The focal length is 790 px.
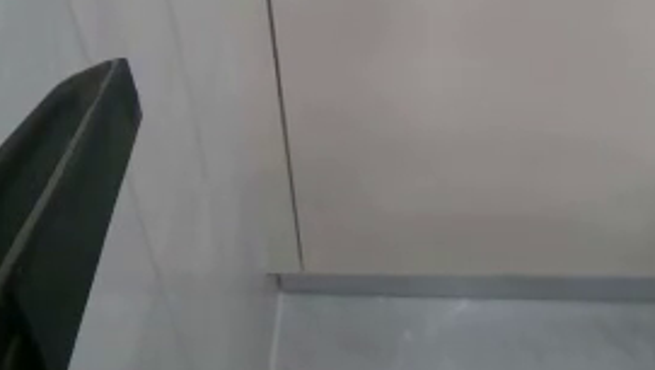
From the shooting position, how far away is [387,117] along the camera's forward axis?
0.607 meters

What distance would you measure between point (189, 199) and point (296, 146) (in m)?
0.187

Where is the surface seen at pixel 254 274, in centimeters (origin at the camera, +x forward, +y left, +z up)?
(69.5, 6.1, -7.5)

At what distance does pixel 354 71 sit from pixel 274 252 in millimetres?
233

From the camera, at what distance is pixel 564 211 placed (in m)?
0.679

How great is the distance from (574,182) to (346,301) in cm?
29.8

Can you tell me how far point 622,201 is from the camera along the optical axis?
0.667 metres

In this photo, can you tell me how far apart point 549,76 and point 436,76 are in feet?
0.276

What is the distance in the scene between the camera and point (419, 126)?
61.4 cm

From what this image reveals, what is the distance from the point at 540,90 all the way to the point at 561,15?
70 mm

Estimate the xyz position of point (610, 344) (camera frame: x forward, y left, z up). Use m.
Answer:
(0.806, -0.292, -0.163)

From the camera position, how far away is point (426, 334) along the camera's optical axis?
0.821 meters

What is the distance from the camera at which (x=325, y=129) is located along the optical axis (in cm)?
62.2

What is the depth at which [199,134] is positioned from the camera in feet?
1.564

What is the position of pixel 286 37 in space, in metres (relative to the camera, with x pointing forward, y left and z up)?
(0.553, 0.028, 0.105)

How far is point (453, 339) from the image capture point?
2.683 feet

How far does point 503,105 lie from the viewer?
591 millimetres
